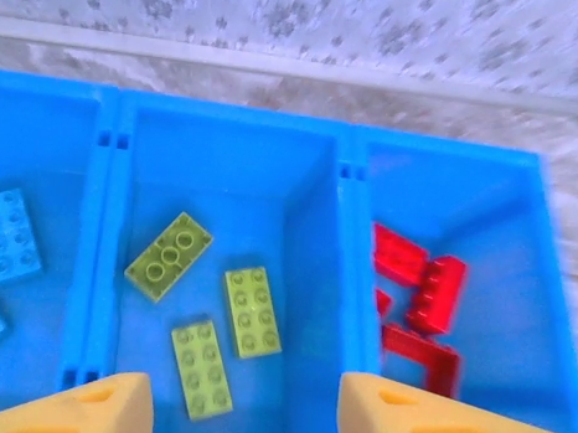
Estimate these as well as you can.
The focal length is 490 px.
(1) How far across, left or right, is the bright blue plastic bin at 232,154 from the jaws?
Solution: 8 mm to the left.
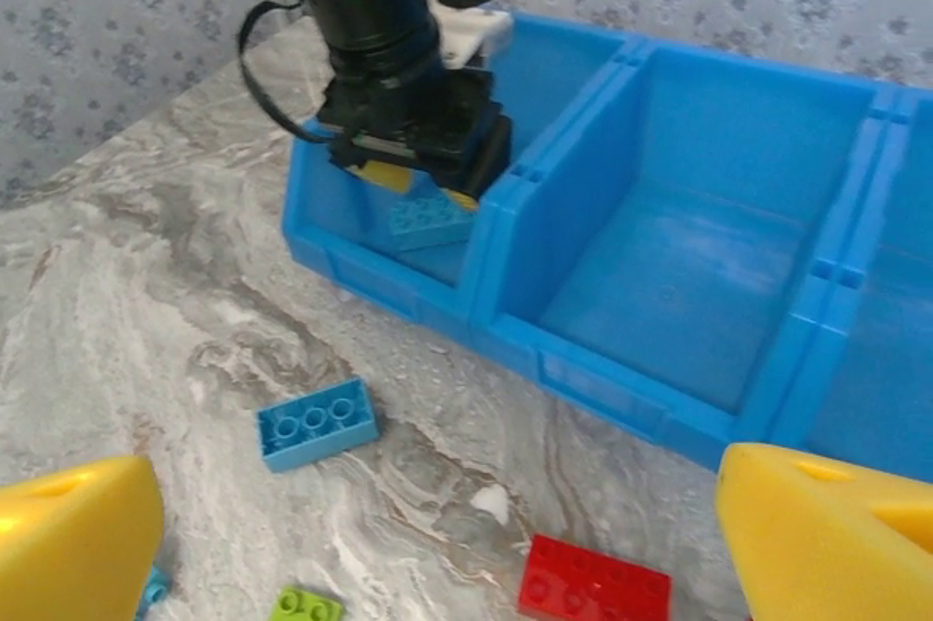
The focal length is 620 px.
(2) How far across, left or right, is the light blue lego at 315,423 from the jaws?
Solution: 66 mm to the left.
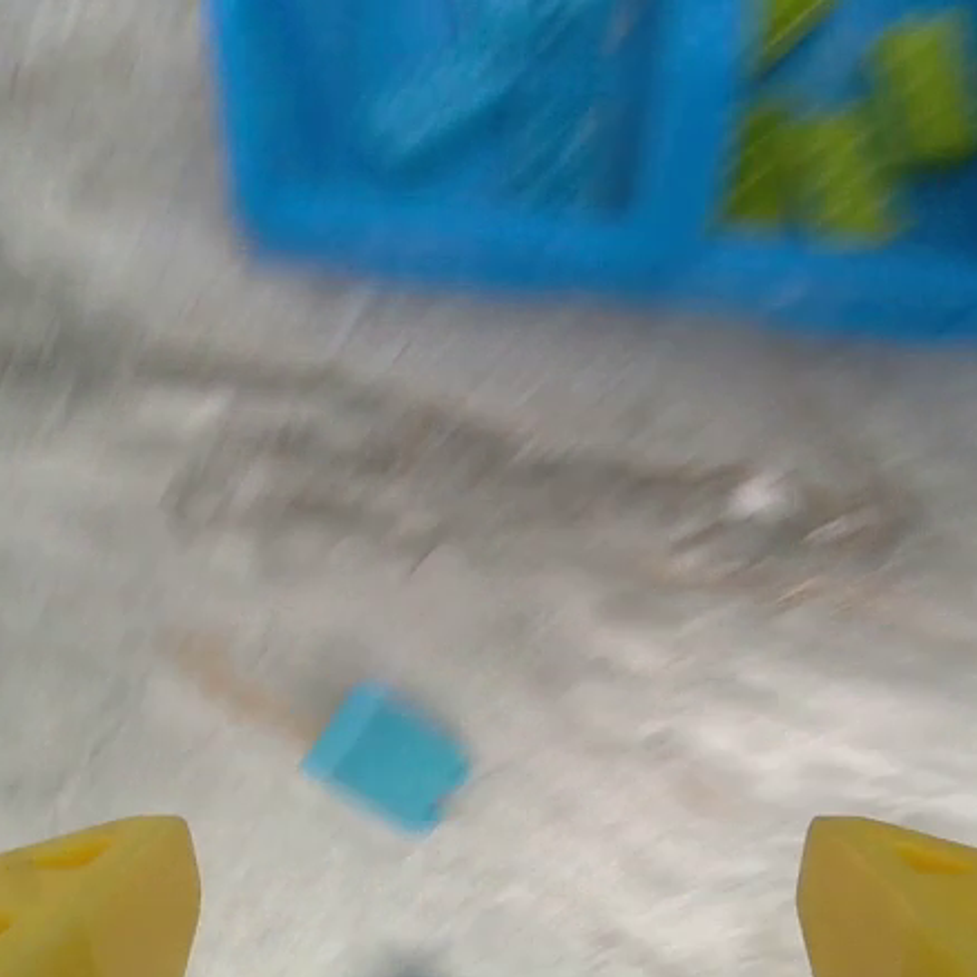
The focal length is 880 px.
(3) How far across, left or right, is the loose blue lego at 389,755 from the jaws?
Solution: 32 mm to the left.
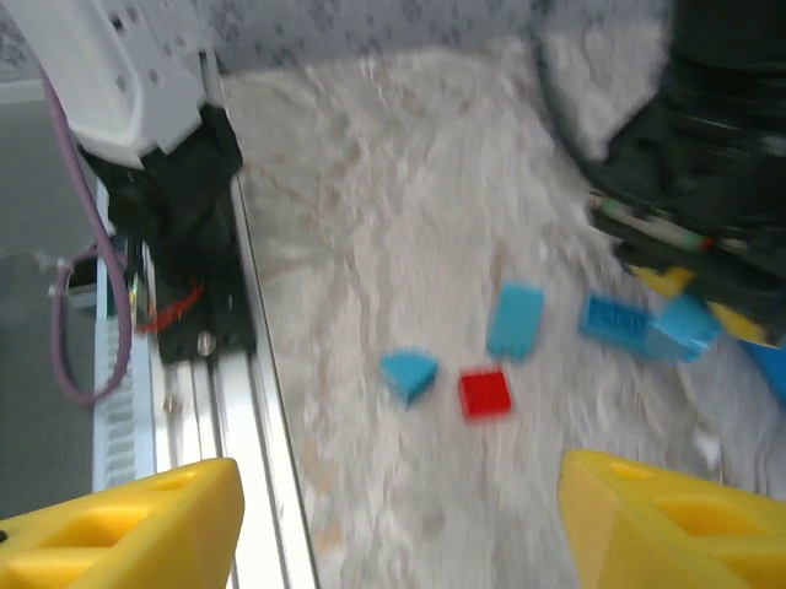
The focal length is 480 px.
(4) How far across, left or right, is the metal rail from the jaws?
Solution: 126 mm to the left.
